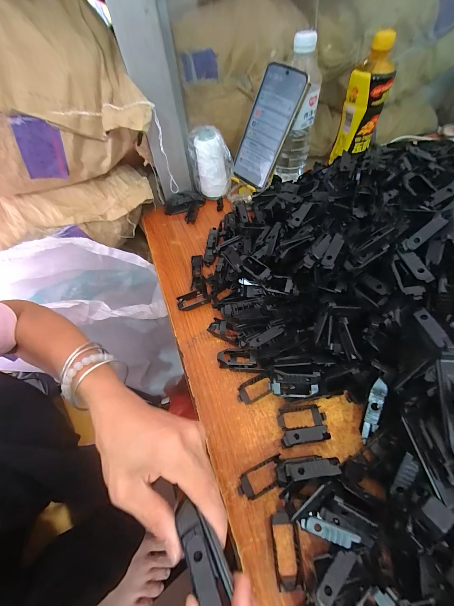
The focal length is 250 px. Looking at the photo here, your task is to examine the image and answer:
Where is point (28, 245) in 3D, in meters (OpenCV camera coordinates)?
(-0.323, -0.094, 0.405)

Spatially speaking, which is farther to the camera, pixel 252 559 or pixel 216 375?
pixel 216 375

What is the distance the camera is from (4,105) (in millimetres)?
317

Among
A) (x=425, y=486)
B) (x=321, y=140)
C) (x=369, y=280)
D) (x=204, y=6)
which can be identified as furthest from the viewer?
(x=321, y=140)

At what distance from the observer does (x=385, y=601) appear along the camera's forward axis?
0.17 meters

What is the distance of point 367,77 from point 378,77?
0.072ft

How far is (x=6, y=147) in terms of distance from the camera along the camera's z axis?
1.141 feet

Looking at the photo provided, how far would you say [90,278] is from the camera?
53.4 centimetres

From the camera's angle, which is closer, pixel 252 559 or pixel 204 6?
pixel 252 559

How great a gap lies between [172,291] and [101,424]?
0.22 meters

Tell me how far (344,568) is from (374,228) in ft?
1.00

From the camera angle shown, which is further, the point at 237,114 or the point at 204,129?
the point at 237,114

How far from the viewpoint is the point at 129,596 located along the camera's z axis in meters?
0.32

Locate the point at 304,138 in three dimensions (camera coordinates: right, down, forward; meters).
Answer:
(0.142, -0.303, 0.458)

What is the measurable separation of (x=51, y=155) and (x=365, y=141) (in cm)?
56.0

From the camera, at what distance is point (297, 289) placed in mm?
286

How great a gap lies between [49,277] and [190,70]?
0.45 meters

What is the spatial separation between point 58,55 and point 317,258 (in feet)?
1.40

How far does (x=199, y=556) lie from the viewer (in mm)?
159

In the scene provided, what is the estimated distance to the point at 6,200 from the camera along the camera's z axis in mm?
448

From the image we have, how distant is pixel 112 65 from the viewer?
0.36m

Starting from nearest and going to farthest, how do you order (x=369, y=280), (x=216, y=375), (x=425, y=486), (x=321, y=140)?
(x=425, y=486)
(x=369, y=280)
(x=216, y=375)
(x=321, y=140)

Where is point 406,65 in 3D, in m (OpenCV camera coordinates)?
(0.372, -0.491, 0.515)
